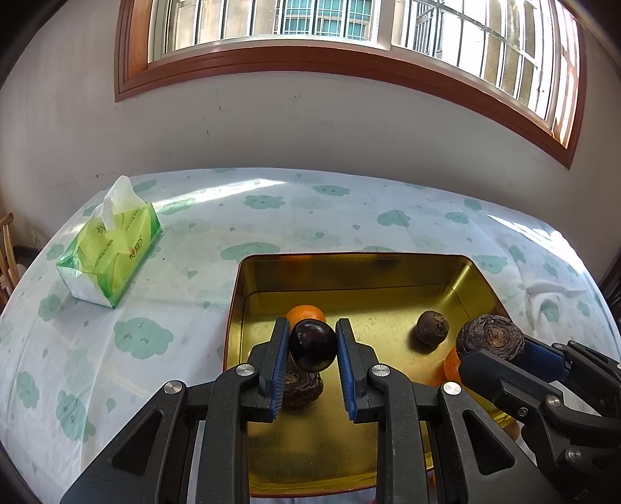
- What's the 3D distance the surface at (335, 107) to the surface at (168, 377)? Reply in plain English.
- The segment joining the surface at (335, 107) and the surface at (168, 377) has a length of 579 mm.
- Please tell me the depth of the surface at (168, 377) as seen from the camera. Reply in plain English.
- From where the picture was taken, the surface at (168, 377) is about 151 mm away.
- How far back from the lens is the surface at (493, 135)? Reply in plain English.
- Relative to the camera, the surface at (493, 135) sits at a depth of 444 mm.
- What's the z-distance of the surface at (316, 278) from the camera? Reply in plain English.
- The distance from the camera to the surface at (316, 278) is 221 mm.
- Is the surface at (477, 97) less than 900 mm from the camera?
- Yes.
